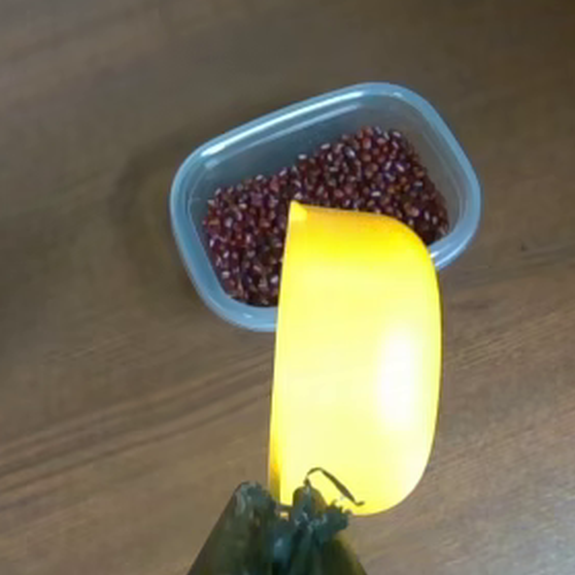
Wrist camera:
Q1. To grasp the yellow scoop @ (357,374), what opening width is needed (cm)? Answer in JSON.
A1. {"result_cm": 2.6}

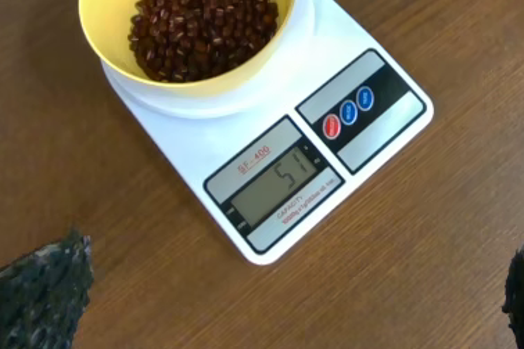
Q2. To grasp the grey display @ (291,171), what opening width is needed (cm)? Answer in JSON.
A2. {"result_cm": 2.0}

